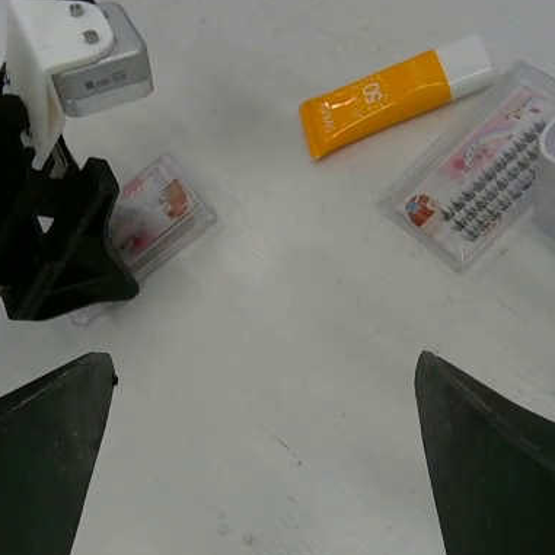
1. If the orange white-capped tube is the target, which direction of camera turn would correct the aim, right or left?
Right
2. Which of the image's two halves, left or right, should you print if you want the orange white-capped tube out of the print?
Left
